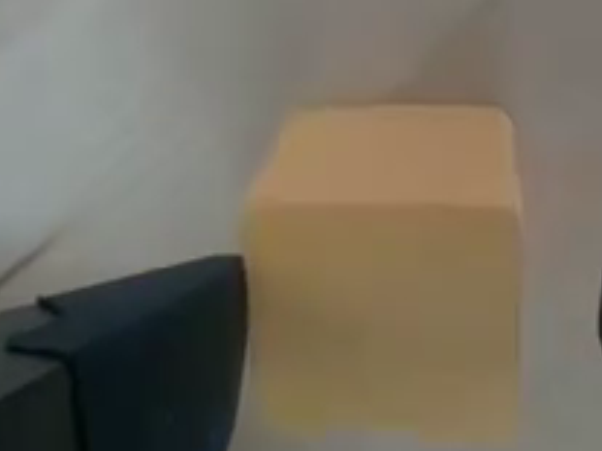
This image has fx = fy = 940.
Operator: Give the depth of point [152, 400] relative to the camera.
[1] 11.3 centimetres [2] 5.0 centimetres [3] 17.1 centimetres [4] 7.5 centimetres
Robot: [4]
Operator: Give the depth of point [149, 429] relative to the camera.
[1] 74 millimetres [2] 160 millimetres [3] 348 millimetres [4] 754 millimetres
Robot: [1]
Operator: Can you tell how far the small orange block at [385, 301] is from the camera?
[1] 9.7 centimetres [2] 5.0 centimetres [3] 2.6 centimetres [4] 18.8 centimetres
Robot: [1]
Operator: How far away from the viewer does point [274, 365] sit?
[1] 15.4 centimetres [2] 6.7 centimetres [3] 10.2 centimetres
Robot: [3]
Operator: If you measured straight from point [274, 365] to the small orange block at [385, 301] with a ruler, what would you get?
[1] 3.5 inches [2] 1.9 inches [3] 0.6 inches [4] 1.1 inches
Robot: [3]
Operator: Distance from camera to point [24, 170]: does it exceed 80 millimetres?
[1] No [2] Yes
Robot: [2]
